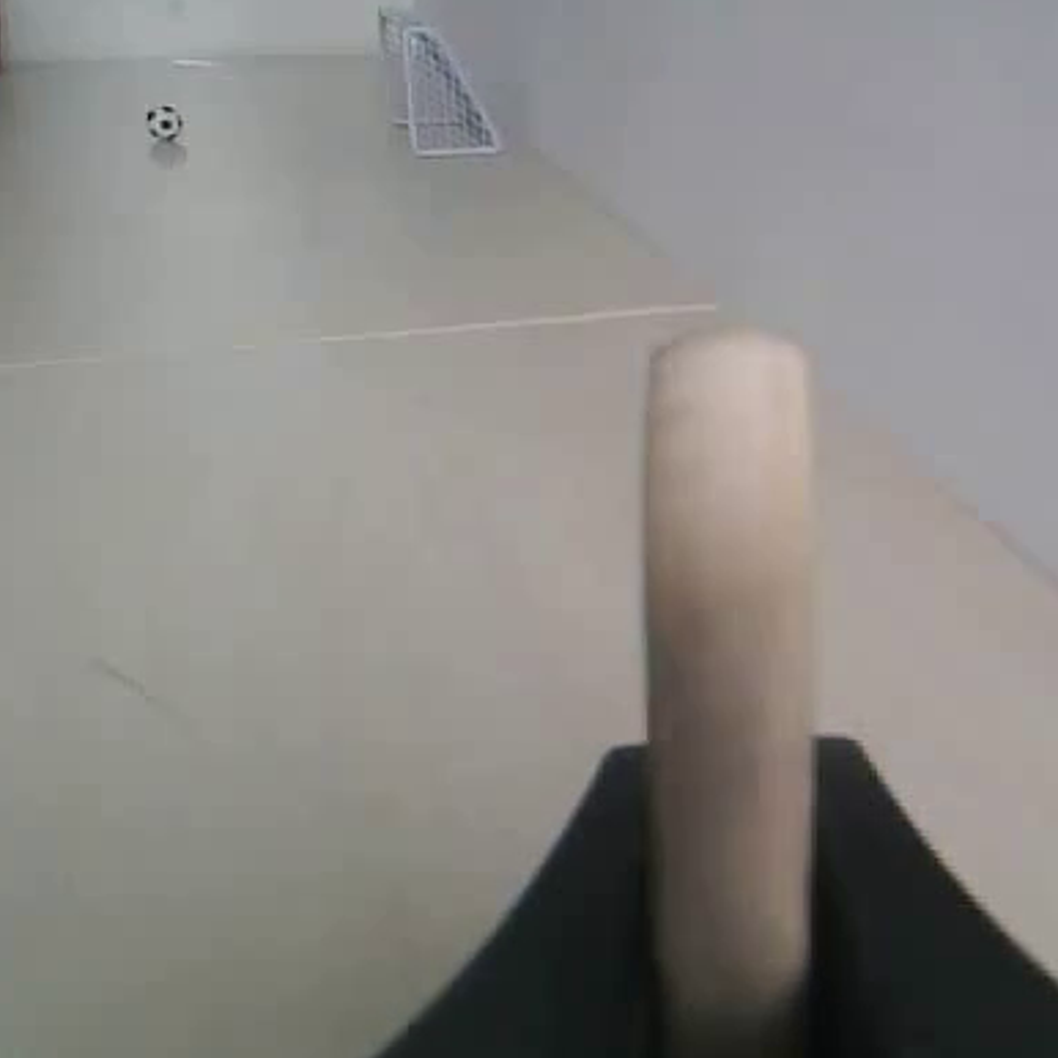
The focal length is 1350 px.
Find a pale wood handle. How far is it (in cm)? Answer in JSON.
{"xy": [730, 439], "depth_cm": 8.2}
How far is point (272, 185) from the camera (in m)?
1.183
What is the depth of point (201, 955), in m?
0.357
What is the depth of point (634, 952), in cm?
8.7
